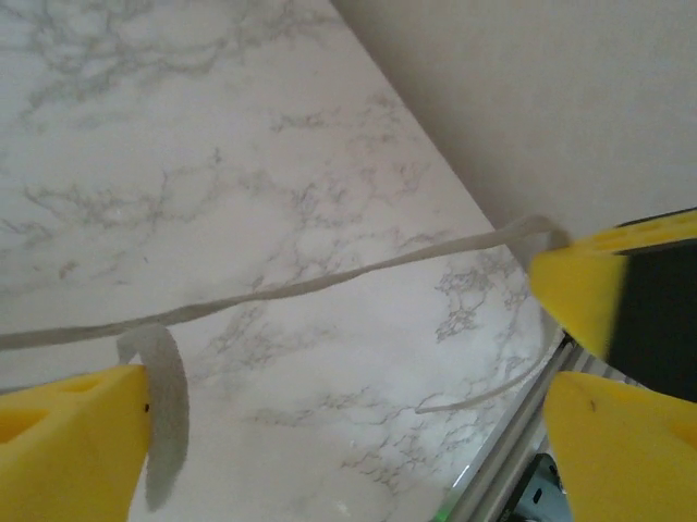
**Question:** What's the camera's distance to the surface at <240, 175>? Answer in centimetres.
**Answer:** Estimated at 37.7 centimetres.

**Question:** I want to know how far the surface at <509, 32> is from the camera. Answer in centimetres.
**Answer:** It's roughly 47.8 centimetres from the lens.

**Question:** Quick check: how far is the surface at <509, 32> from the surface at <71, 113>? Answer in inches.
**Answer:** They're about 17.7 inches apart.

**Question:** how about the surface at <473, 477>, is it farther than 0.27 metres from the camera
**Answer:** Yes

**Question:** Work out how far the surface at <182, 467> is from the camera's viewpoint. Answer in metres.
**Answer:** I'd say 0.266 metres.

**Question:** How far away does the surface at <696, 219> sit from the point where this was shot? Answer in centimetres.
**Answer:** Approximately 13.8 centimetres.

